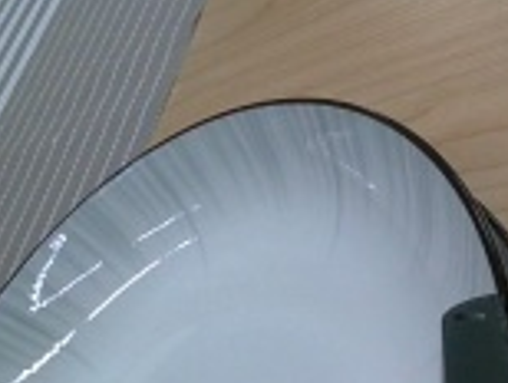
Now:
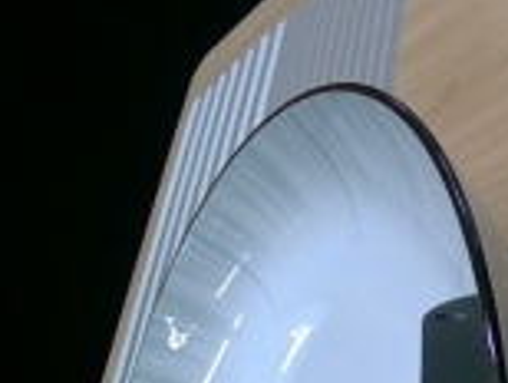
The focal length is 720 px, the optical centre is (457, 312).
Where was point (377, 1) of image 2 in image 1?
out of view
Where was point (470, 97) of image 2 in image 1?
[286, 16]
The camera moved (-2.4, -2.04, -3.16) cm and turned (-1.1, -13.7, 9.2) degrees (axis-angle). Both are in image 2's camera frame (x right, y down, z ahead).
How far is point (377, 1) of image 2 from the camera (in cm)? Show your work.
Match in image 1: out of view, so can't triangulate
Estimated depth: about 45.0 cm
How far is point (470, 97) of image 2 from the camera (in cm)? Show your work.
Match in image 1: (286, 16)
Lens distortion: small
Without the rotation = (286, 16) rotated by (1.1, 13.7, -9.2) degrees = (415, 27)
Parallax in y = 27 - 97 = -70 px
Pixels from centre = 27 - 312 = -285 px
Depth = (focal length * move down - pixels from centre * move ahead) / parallax = (720 * (-2.04) - (-285) * (-3.16)) / (-70) = (-1468.8 - 900.6) / (-70) = -2369.4 / (-70) = 33.8 cm
